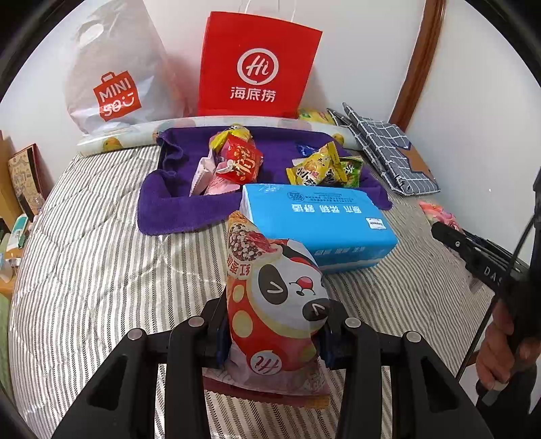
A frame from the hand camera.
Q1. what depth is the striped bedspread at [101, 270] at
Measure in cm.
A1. The depth is 15.8 cm.

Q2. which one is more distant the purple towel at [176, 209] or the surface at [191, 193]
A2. It would be the surface at [191, 193].

